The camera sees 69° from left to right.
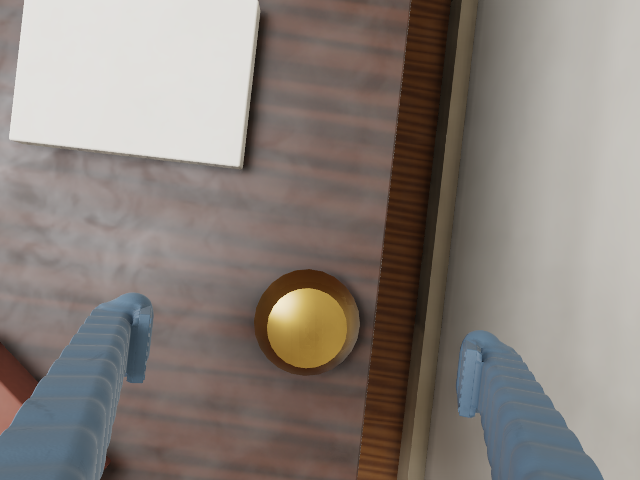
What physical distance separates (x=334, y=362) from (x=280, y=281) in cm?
8.0

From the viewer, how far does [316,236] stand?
1.326ft

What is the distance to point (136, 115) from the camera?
1.250 ft

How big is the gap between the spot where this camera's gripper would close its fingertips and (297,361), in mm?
78

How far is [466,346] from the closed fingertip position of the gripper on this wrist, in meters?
0.098

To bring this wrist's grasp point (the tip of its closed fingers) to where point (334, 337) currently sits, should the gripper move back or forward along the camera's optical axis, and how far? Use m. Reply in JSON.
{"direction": "forward", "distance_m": 0.072}

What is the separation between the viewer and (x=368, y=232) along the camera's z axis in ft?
1.331

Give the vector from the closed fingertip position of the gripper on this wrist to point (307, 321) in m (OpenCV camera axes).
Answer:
(-0.001, -0.005, 0.067)

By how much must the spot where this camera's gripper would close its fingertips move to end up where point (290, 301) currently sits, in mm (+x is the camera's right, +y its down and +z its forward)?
(-15, -20, 72)

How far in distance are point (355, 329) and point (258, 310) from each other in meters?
0.083

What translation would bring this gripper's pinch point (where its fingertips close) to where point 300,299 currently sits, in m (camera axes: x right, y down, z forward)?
(-0.007, -0.022, 0.072)

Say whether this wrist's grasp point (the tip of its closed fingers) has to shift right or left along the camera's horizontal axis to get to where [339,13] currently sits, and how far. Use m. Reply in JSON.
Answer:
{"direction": "right", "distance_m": 0.026}

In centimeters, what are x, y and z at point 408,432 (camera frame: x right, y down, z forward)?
(21.7, 47.1, 113.2)

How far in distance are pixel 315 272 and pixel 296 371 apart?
8.3 centimetres

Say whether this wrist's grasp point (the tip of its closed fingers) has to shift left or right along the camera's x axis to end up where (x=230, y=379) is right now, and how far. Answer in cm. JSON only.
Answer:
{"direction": "left", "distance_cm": 6.9}

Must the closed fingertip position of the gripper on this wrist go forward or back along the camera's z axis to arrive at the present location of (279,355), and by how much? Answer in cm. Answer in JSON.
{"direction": "forward", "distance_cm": 7.4}

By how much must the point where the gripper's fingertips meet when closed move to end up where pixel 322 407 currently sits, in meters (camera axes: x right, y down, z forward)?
(0.011, 0.078, 0.110)

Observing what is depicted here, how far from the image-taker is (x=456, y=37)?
3.614ft

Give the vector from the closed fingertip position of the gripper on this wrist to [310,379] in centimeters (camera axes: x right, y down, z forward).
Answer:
(0.0, 5.3, 11.0)

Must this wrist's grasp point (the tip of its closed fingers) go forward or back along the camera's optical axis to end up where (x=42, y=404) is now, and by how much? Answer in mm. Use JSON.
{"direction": "back", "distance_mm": 169}
